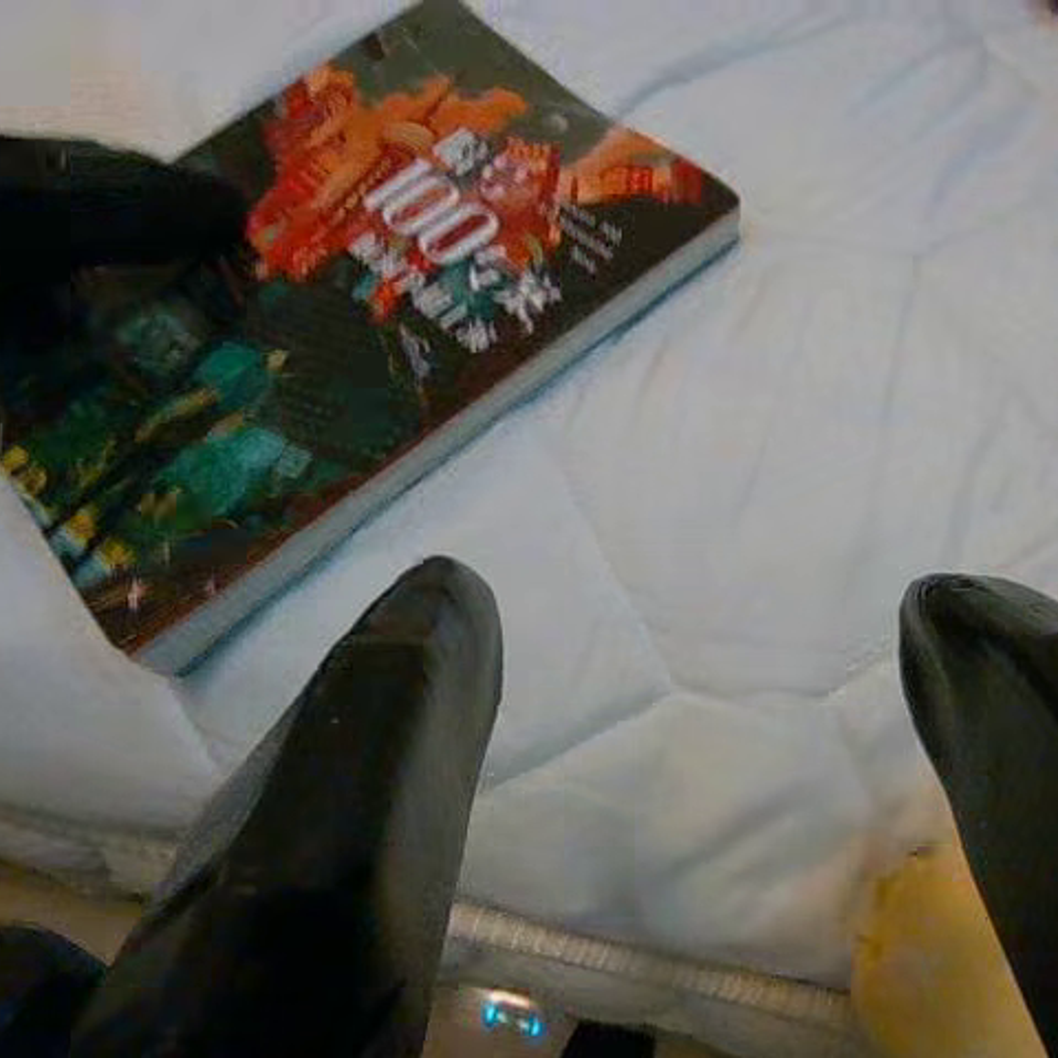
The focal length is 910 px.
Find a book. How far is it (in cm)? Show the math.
Location: (455, 225)
Edge pixels: (41, 525), (583, 102)
Size in pixels = sqrt((583 - 41)**2 + (525 - 102)**2) = 688 px
True size ~ 19.1 cm
Distance from the camera = focal length * true size / size in pixels = 910 * 19.1 / 688 = 25.3 cm
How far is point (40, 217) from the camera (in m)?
0.227
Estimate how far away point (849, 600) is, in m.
0.222
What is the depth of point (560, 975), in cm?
24.7
